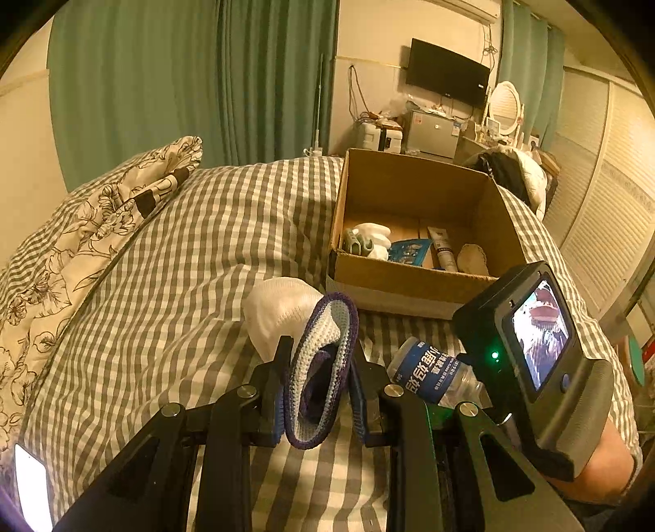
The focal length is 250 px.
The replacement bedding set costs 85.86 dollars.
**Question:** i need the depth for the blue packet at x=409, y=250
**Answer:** around 30.3 cm

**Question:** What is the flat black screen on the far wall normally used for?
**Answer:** It is normally used for watching television or other video.

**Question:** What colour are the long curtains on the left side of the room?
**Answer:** Green

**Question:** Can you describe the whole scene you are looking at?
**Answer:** You are in a bedroom, looking across a bed with a checked cover, where an open cardboard box holds several small items. Your dark gripper is in front, with a purple and white fabric item between its jaws and a clear bottle nearby. Behind the bed are curtains, a wall-mounted screen, an oval mirror and pale louvred doors.

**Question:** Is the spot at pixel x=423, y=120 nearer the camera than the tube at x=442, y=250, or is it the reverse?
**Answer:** the tube at x=442, y=250

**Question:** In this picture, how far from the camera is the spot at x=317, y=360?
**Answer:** around 8.9 cm

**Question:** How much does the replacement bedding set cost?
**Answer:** 85.86 dollars

